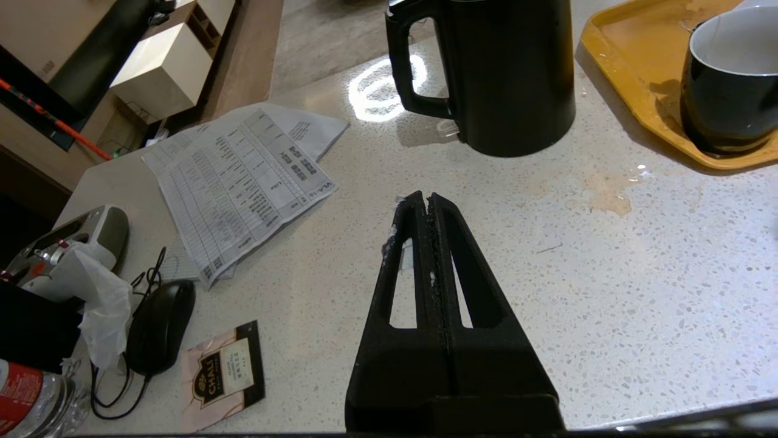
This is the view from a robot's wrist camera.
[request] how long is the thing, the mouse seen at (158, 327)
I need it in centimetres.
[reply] 10.7
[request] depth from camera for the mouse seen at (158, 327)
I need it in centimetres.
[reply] 45.1
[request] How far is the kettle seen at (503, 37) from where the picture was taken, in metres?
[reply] 0.354
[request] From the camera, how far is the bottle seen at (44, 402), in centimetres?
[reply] 41.9
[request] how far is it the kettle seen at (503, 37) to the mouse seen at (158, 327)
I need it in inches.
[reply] 18.6
